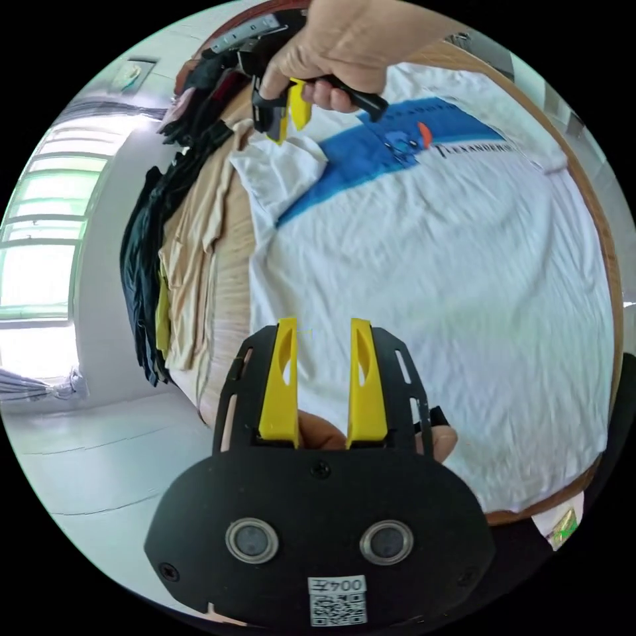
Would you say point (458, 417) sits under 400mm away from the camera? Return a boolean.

True

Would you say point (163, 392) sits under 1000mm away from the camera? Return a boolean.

False

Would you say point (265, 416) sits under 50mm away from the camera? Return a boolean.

False

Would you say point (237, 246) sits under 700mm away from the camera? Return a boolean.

True

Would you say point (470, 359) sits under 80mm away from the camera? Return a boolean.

False

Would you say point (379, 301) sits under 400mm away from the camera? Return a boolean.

True

